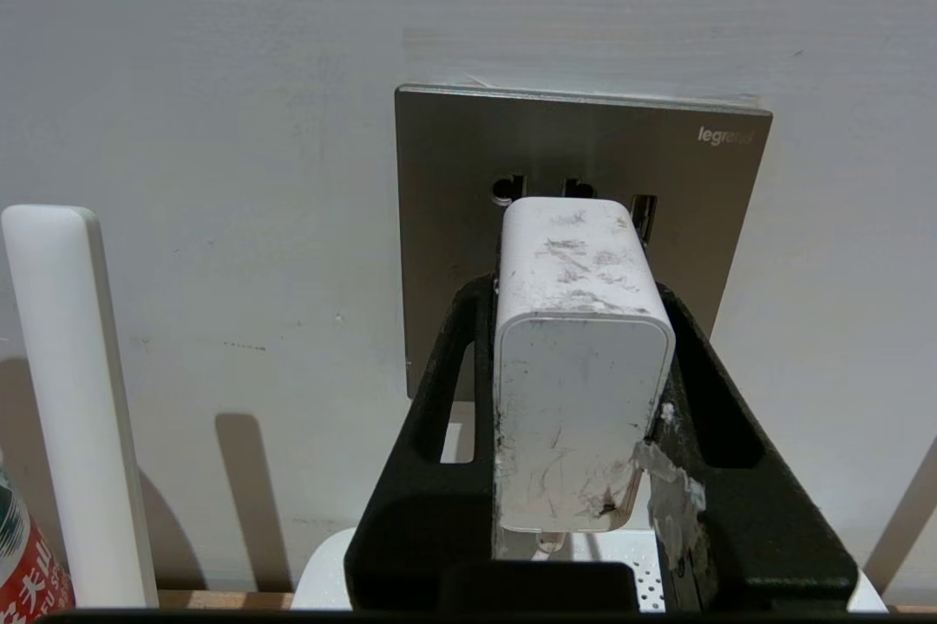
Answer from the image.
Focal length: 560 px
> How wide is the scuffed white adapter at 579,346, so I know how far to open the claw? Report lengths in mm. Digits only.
31
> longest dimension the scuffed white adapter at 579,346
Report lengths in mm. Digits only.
72
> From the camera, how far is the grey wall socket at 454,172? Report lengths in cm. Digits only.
13.2
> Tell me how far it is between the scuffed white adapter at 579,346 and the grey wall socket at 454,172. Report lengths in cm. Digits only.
5.9
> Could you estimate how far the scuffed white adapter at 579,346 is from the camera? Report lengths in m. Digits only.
0.096
